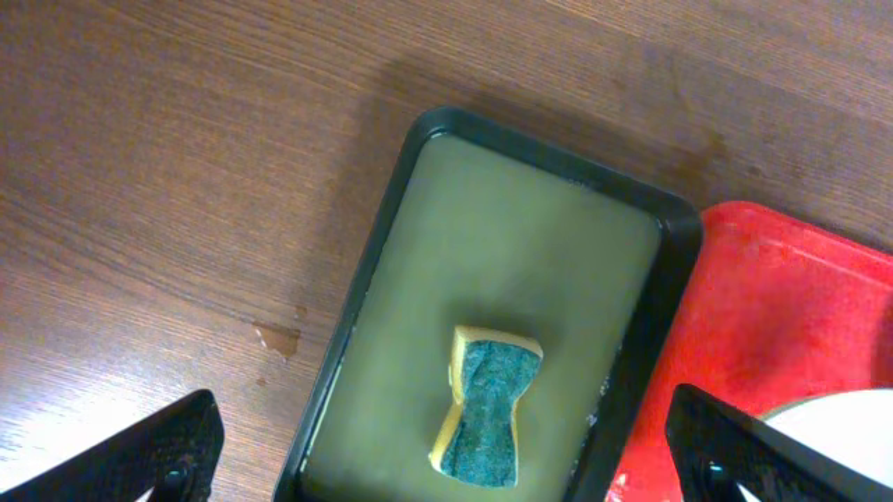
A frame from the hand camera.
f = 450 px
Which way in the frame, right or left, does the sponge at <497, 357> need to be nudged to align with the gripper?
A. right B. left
B
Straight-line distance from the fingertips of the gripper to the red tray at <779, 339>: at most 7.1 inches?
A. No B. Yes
A
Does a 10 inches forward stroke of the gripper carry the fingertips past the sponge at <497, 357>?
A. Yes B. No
A
